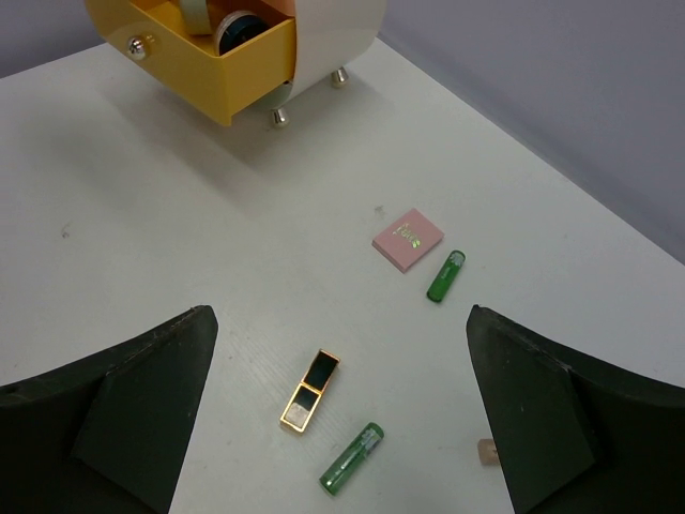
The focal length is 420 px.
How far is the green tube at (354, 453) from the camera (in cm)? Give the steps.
Physical size ≈ 6.7 cm
Endpoints: (326, 488), (378, 426)
Size in pixels = √((378 - 326)² + (488 - 426)²) = 81 px
Distance = focal length · physical size / size in pixels = 420 · 6.7 / 81 = 34.7 cm
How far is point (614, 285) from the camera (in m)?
0.503
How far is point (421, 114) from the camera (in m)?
0.621
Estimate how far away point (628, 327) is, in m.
0.477
